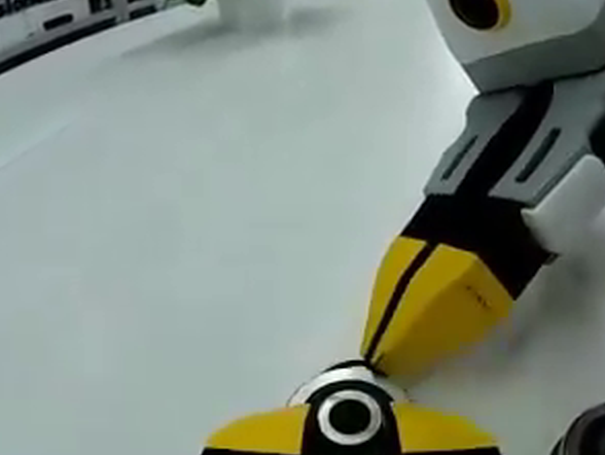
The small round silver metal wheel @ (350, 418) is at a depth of 13 cm.
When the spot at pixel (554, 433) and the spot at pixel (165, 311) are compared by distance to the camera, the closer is the spot at pixel (554, 433).
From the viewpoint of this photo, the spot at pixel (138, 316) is 19 cm away.
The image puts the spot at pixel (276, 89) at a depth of 43 cm.
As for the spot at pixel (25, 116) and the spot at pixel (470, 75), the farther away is the spot at pixel (25, 116).
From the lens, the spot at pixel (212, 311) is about 19 cm away.
